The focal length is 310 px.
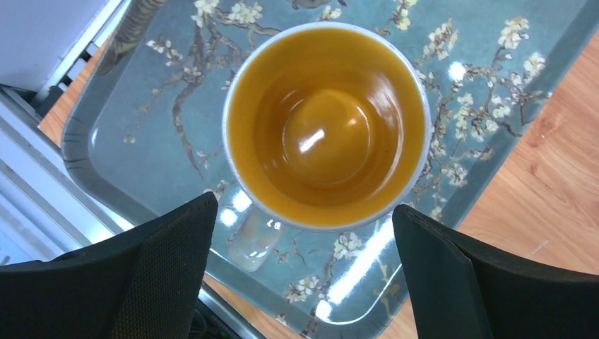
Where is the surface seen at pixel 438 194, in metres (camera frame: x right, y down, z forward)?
(0.107, 0.018, 0.244)

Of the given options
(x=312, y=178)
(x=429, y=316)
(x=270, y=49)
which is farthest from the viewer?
(x=312, y=178)

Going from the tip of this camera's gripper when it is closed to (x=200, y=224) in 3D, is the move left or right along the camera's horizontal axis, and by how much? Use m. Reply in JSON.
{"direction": "left", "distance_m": 0.044}

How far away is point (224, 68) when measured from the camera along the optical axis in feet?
0.819

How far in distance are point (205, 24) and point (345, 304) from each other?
10.22 inches

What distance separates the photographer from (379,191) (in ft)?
0.443

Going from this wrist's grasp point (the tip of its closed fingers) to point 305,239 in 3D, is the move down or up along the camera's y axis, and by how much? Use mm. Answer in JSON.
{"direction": "down", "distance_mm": 37}

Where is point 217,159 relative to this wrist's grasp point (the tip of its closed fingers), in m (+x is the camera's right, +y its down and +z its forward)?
(-0.072, -0.029, 0.106)

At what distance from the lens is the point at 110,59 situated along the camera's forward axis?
24.8 cm

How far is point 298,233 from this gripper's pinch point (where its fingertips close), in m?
0.108

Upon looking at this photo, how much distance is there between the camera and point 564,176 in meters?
0.241

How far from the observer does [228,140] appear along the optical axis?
130 mm

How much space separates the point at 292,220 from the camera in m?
0.133

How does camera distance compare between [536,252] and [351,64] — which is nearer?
[351,64]

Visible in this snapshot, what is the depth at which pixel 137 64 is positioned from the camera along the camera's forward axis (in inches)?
10.11

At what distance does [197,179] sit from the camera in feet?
0.846

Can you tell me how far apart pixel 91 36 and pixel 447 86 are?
0.319 m

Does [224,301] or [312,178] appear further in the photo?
[224,301]

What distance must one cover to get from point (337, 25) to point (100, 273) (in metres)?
0.117

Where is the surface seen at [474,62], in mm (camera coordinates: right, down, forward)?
(132, -86, 235)

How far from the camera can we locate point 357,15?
9.41 inches

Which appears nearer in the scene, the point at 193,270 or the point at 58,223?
the point at 193,270

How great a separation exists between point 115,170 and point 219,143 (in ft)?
0.321

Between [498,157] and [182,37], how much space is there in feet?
0.879

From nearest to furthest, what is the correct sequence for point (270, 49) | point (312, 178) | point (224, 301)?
1. point (270, 49)
2. point (312, 178)
3. point (224, 301)

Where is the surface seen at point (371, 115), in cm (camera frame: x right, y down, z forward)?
(3.3, -2.8, 15.0)

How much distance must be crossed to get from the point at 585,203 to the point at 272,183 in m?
0.260
